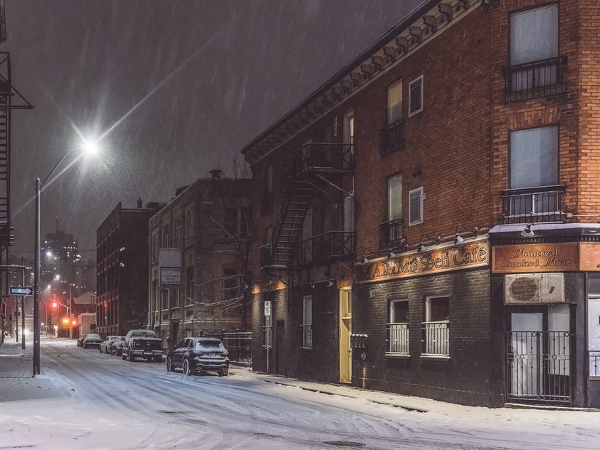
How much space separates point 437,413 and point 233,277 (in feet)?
112

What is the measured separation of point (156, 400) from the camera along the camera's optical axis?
2316cm

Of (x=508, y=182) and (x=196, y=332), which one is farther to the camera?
(x=196, y=332)

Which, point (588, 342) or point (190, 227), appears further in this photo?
point (190, 227)

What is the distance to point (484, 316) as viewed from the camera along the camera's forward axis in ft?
71.6

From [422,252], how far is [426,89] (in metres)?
4.97

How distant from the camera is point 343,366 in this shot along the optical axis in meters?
32.1

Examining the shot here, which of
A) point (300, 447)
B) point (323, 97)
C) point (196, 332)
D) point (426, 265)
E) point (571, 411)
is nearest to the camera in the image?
point (300, 447)

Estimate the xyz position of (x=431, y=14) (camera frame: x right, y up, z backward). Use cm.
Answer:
(383, 612, -2487)

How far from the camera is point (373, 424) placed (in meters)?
17.9

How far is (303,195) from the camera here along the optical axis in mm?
34831

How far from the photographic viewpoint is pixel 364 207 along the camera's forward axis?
1196 inches

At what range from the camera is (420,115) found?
26.4 meters

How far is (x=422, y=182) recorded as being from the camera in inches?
1023

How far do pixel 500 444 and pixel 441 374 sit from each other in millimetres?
9522

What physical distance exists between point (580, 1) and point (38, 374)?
969 inches

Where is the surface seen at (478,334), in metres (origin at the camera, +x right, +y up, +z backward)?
(4.59, -2.81, -22.10)

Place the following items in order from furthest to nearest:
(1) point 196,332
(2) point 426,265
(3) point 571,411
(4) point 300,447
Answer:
(1) point 196,332
(2) point 426,265
(3) point 571,411
(4) point 300,447

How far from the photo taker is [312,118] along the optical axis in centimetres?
3613

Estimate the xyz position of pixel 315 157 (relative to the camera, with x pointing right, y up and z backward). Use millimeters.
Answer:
(588, 2598, -32933)

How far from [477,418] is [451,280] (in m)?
5.36

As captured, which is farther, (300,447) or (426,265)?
(426,265)

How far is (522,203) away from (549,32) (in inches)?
171
